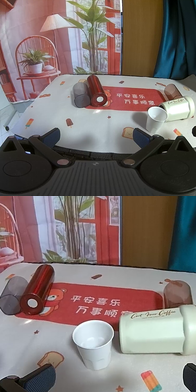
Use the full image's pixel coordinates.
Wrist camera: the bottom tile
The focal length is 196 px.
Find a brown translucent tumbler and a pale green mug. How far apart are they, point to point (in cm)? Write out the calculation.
Brown translucent tumbler: pixel (177, 294), depth ≈ 42.8 cm
Pale green mug: pixel (159, 331), depth ≈ 30.9 cm
Offset across the image ≈ 9.9 cm
Depth offset = 42.8 − 30.9 = 11.9 cm
Straight-line distance = √(offset across the image² + depth offset²) = √(9.9² + 11.9²) = 15.5 cm
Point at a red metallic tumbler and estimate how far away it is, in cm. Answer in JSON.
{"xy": [38, 291], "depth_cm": 43.5}
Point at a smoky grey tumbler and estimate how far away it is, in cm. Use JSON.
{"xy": [11, 298], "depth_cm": 41.6}
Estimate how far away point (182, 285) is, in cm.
43.9
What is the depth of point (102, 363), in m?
0.315
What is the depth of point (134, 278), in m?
0.590
